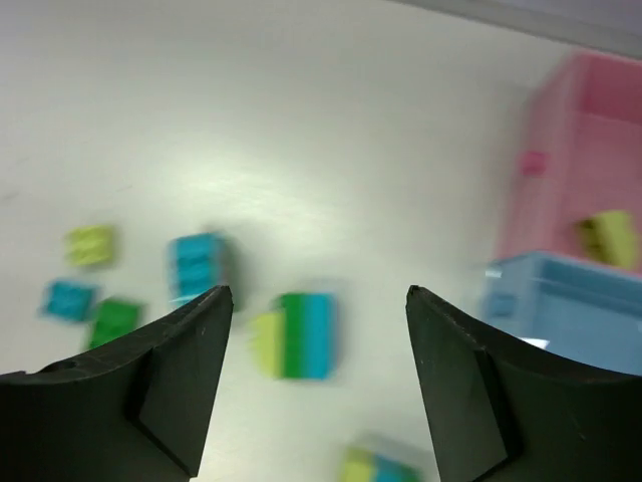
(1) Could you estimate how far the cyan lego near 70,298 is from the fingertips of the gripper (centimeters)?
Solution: About 26.4 cm.
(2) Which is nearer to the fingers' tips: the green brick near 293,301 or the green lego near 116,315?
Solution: The green brick.
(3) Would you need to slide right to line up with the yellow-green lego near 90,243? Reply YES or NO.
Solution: NO.
